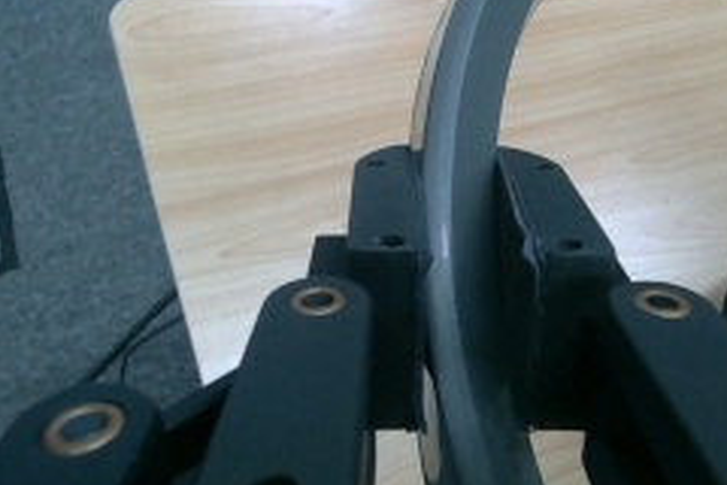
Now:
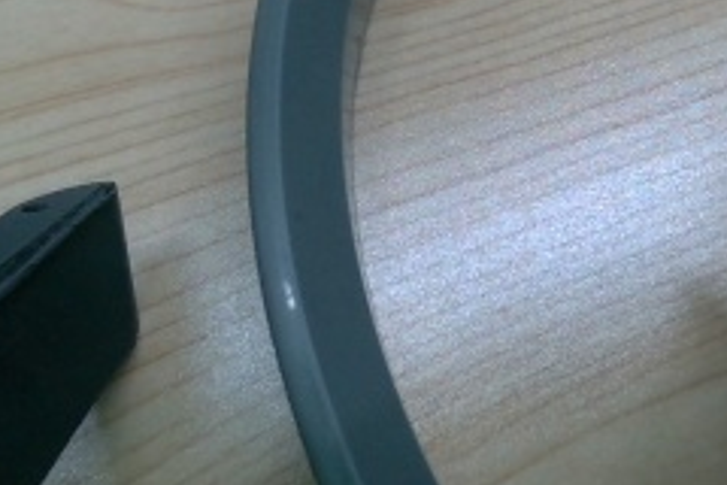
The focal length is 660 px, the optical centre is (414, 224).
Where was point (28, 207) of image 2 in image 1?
on the gripper
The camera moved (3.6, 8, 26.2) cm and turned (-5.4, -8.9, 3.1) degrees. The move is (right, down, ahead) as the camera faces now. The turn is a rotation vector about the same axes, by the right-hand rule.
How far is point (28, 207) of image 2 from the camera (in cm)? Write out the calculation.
In image 1: it moves with the camera, so can't triangulate
Depth by eye ≈ 7.6 cm
